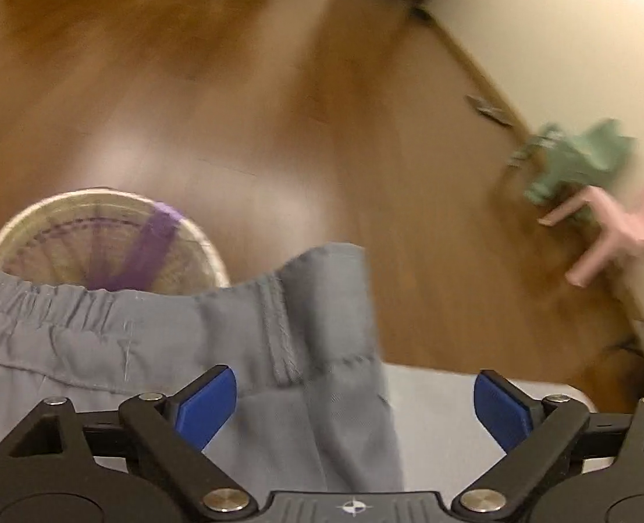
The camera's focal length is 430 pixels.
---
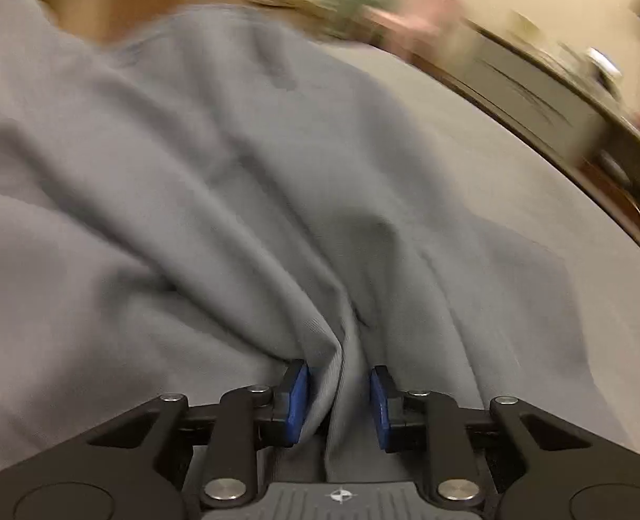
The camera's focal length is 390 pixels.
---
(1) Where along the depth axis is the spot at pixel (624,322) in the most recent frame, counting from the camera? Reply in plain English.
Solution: The z-distance from the camera to the spot at pixel (624,322) in the most recent frame is 0.23 meters.
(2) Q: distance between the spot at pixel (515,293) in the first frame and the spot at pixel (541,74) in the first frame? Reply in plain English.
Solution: The real-world distance between the spot at pixel (515,293) in the first frame and the spot at pixel (541,74) in the first frame is approximately 1.74 meters.
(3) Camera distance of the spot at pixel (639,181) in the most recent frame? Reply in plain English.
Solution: The depth at the spot at pixel (639,181) in the most recent frame is 1.12 meters.
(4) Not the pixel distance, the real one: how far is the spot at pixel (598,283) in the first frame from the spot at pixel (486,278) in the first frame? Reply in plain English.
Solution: The vector from the spot at pixel (598,283) in the first frame to the spot at pixel (486,278) in the first frame has a length of 0.73 meters.
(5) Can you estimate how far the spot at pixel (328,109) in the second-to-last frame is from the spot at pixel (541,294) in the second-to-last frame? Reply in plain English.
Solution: The spot at pixel (541,294) in the second-to-last frame and the spot at pixel (328,109) in the second-to-last frame are 1.01 meters apart.
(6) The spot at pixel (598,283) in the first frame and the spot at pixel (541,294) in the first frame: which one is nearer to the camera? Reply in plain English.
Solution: Between the spot at pixel (598,283) in the first frame and the spot at pixel (541,294) in the first frame, the lens is nearest to the spot at pixel (541,294) in the first frame.
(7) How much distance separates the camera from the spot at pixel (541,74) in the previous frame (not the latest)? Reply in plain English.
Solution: The depth at the spot at pixel (541,74) in the previous frame (not the latest) is 2.24 meters.
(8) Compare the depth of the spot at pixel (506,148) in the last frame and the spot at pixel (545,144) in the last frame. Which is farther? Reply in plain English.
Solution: Of the spot at pixel (506,148) in the last frame and the spot at pixel (545,144) in the last frame, the more distant from the viewpoint is the spot at pixel (545,144) in the last frame.
